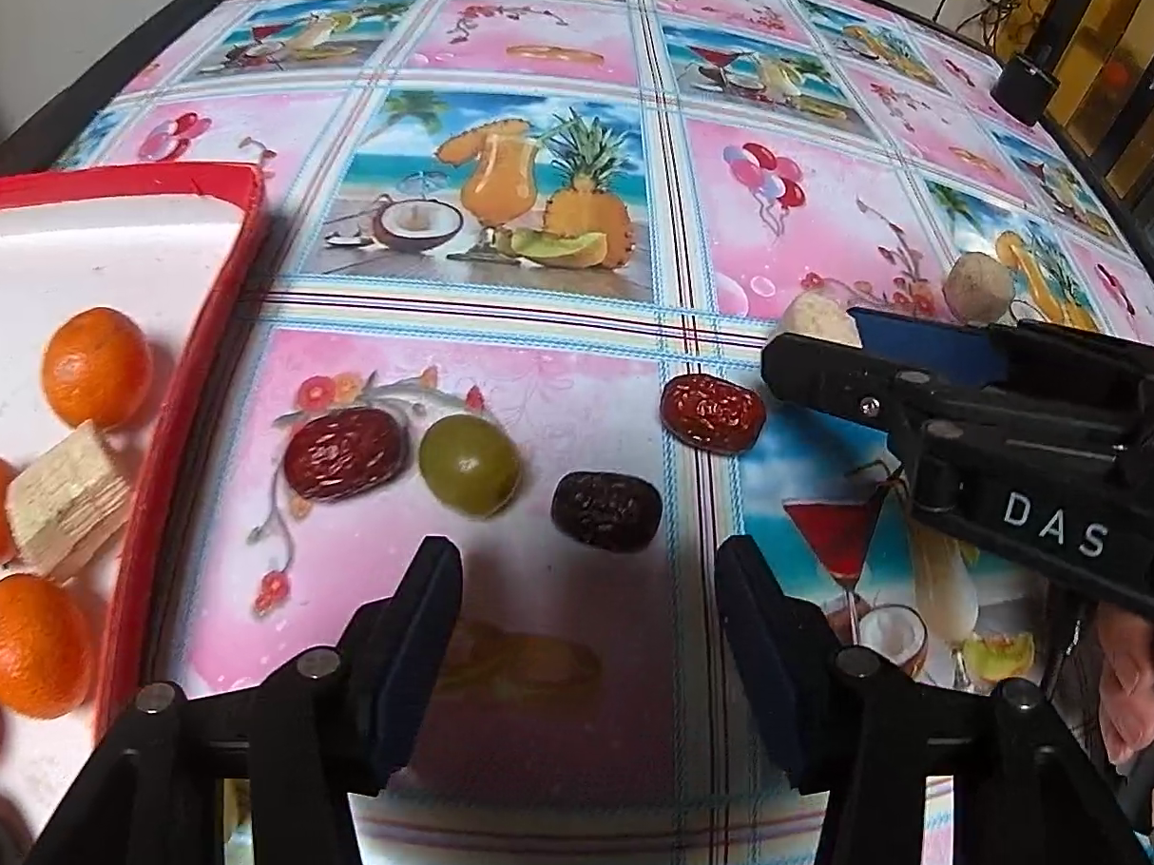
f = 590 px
how long is the dark date at pixel (603, 510)

27 millimeters

The dark date at pixel (603, 510) — how wide is it in reality?

19 millimeters

Measured side to side, is the green round fruit larger than 10 millimeters?

Yep

Determine the length of the red date at pixel (719, 415).

29 millimeters

